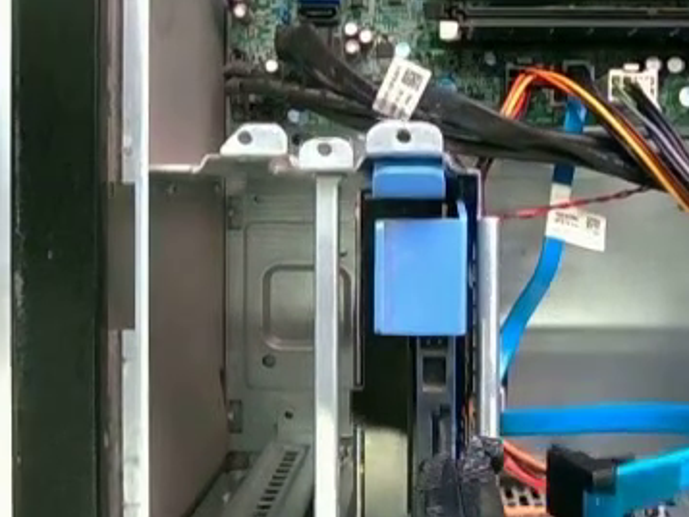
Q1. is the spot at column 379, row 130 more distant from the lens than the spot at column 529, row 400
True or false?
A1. false

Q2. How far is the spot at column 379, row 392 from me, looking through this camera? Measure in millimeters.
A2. It's about 182 mm away.

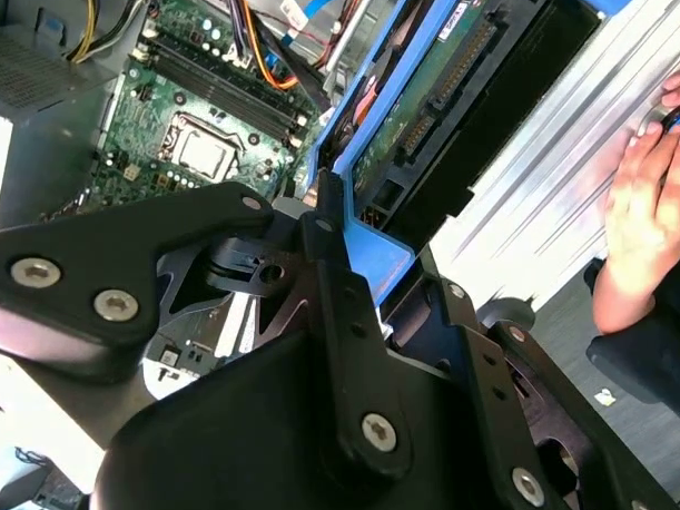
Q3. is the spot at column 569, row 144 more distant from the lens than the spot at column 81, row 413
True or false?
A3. true

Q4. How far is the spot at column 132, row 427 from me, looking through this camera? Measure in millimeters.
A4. It's about 58 mm away.

